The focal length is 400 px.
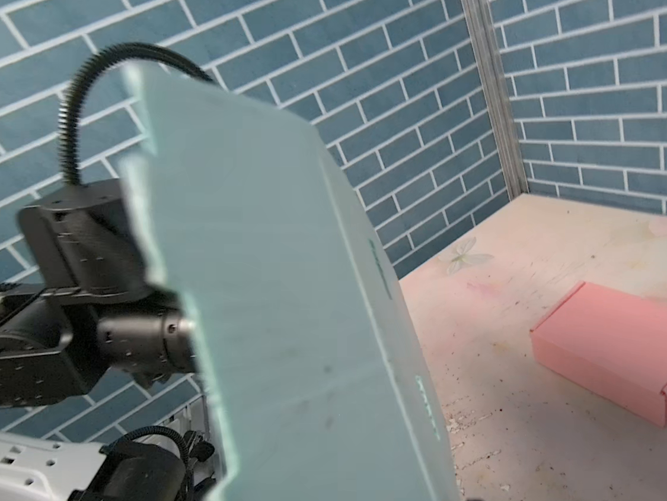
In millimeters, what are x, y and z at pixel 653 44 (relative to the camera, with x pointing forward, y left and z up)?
(495, -426, 258)

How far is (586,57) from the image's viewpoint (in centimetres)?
59.5

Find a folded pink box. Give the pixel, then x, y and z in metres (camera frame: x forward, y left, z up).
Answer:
(626,345), at (0.350, -0.292, -0.087)

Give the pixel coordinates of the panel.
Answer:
(306, 352)

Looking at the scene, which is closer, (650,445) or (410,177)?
(650,445)

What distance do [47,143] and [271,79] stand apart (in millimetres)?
307

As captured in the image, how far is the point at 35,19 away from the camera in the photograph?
1.915 feet

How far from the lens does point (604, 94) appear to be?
1.933 ft

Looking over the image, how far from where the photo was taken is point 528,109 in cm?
74.9

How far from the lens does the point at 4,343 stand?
28.8cm

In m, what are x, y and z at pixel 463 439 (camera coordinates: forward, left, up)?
(0.404, -0.142, -0.193)

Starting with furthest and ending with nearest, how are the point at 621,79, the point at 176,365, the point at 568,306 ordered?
the point at 621,79, the point at 568,306, the point at 176,365

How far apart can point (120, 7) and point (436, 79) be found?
0.489 metres

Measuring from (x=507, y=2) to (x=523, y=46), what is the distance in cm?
7.2

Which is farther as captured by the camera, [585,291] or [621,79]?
[621,79]

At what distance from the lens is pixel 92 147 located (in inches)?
24.56

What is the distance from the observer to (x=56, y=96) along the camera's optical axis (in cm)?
60.4

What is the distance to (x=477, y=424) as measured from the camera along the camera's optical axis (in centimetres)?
41.2

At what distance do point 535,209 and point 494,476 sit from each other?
0.528 meters
